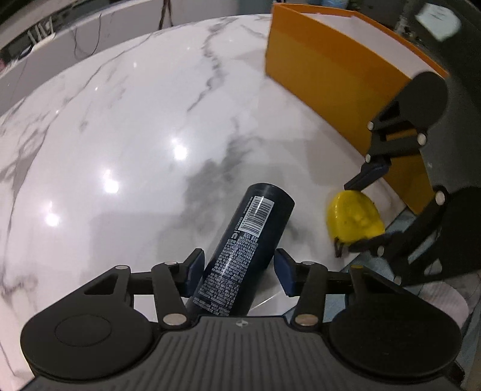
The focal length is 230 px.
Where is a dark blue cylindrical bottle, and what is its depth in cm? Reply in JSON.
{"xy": [249, 238], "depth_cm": 13.8}
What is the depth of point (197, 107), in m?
0.252
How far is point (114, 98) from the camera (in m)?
0.260
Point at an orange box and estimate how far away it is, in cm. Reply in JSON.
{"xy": [340, 72], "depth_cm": 20.1}
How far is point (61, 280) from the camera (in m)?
0.150
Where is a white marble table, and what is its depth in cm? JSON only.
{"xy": [126, 144], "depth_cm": 22.1}
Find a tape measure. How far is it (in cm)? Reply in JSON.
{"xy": [355, 217], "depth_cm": 17.3}
